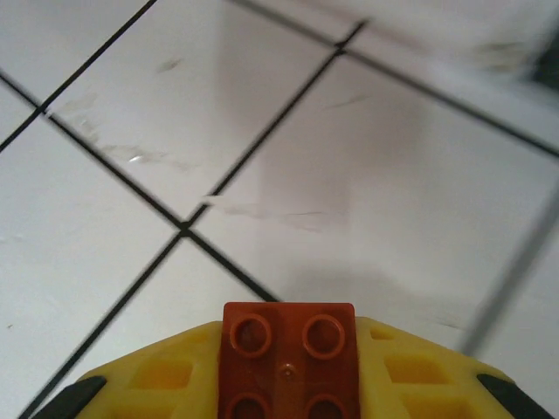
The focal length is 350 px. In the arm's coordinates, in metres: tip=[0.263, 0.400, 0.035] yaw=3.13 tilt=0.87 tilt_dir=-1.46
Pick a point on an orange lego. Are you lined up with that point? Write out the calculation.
Orange lego: pixel (290, 361)
Spot straight below the gripper: (286, 340)
Error right in the image ≈ 0.002 m
Error up in the image ≈ -0.006 m
Image right, in the arm's axes = (cos(yaw), sin(yaw)) = (cos(3.13), sin(3.13)) = (-1.000, 0.012)
Image up, in the arm's axes = (-sin(yaw), cos(yaw)) = (-0.012, -1.000)
Move = error right × image right + error up × image up = 0.002 × (-1.000, 0.012) + (-0.006) × (-0.012, -1.000) = (-0.002, 0.006) m
Target = tip + move = (0.263, 0.400) + (-0.002, 0.006) = (0.261, 0.406) m
Length of the move = √((-0.002)² + 0.006²) = 0.006 m
Lined up (within 0.02 m)? 0.006 < 0.02, so yes
